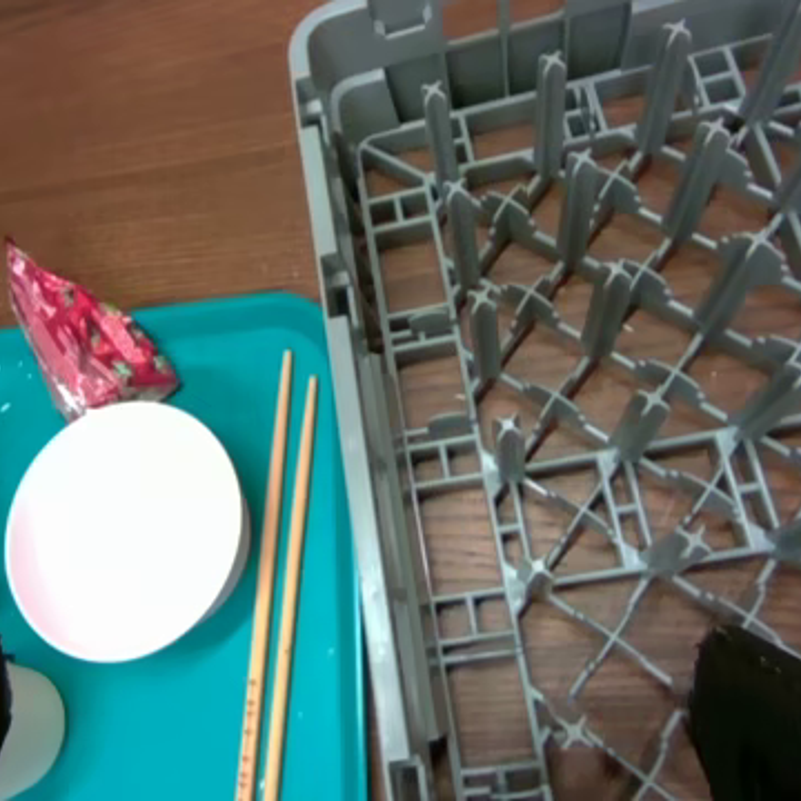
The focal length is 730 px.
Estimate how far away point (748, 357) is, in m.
0.34
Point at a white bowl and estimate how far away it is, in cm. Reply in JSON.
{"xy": [127, 526], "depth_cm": 37.4}
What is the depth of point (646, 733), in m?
0.30
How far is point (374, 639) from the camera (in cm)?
24.4
